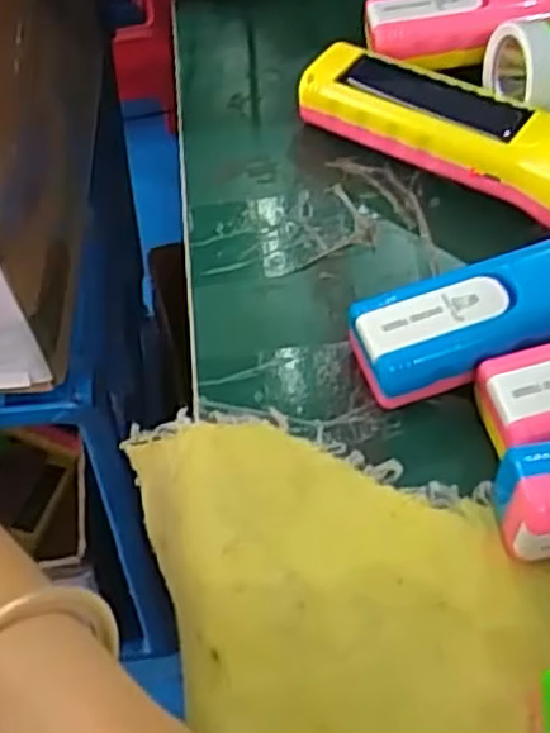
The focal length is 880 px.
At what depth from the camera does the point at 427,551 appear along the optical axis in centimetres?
32.0

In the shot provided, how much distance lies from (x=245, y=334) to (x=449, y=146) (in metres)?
0.127

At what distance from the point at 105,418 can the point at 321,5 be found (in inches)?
11.61

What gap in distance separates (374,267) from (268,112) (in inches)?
4.60

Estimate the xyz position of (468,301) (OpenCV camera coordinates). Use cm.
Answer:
(7.5, -2.5, 34.1)

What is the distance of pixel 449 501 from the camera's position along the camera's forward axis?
0.328 meters

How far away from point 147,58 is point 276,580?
119.5 centimetres

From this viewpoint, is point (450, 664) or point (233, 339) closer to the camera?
point (450, 664)

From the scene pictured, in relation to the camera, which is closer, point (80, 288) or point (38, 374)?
point (38, 374)

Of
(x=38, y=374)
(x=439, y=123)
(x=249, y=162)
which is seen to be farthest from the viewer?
(x=38, y=374)

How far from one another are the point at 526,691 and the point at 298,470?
0.108 m

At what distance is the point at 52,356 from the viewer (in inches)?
21.38

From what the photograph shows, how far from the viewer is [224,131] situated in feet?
1.472

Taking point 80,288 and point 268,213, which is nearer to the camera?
point 268,213

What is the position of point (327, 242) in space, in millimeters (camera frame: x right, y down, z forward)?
(24, -58, 404)

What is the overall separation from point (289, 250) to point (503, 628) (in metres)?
0.186

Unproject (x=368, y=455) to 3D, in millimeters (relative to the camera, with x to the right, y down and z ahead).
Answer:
(36, 34, 346)

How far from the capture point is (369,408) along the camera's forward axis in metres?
0.357

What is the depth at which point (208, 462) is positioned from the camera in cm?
34.5

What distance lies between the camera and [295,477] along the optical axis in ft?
1.109

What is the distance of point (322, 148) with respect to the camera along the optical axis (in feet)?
1.434

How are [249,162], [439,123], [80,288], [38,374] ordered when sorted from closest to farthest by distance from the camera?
[439,123]
[249,162]
[38,374]
[80,288]

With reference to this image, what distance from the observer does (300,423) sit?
0.351 m
